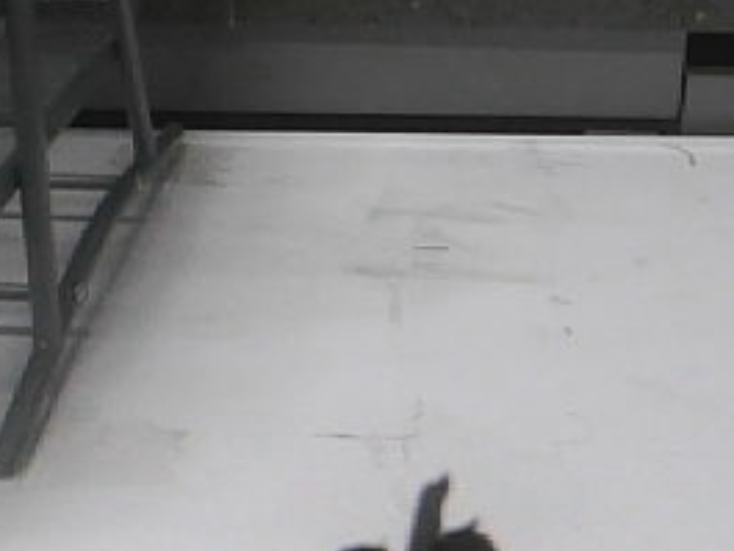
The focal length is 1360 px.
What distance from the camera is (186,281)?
560 mm

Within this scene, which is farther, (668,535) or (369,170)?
(369,170)

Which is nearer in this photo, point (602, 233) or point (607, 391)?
point (607, 391)

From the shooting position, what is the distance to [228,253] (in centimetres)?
58.2

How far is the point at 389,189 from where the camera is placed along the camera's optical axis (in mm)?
638

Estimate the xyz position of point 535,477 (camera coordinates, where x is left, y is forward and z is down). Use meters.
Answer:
(-0.054, 0.438, 0.065)

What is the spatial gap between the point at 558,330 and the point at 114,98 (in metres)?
0.233

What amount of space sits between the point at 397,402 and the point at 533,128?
0.267 m

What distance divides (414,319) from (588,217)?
0.397 ft

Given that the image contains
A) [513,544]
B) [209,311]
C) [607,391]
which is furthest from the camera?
[209,311]

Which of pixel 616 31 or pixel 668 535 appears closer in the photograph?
pixel 668 535

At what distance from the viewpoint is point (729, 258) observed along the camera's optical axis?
57.3 centimetres

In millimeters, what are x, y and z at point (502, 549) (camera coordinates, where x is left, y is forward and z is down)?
(-41, 406, 82)

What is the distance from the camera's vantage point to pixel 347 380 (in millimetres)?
490

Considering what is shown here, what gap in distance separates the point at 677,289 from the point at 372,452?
0.166 metres

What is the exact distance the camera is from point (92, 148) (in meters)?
0.637

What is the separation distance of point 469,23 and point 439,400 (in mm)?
254

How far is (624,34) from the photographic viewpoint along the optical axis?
2.197 ft

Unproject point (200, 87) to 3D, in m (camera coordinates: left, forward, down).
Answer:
(0.084, 0.696, -0.096)

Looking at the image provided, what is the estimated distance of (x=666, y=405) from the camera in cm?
47.5

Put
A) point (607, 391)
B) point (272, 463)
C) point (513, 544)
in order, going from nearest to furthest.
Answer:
point (513, 544)
point (272, 463)
point (607, 391)

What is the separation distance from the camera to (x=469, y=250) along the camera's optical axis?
0.583 meters

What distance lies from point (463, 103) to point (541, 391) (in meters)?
0.247
